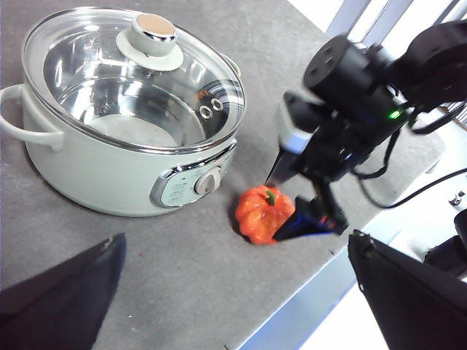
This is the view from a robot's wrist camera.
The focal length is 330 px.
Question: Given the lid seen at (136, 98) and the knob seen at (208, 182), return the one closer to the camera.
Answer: knob

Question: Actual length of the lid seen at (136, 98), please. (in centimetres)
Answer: 24.1

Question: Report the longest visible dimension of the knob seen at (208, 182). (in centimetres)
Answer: 3.8

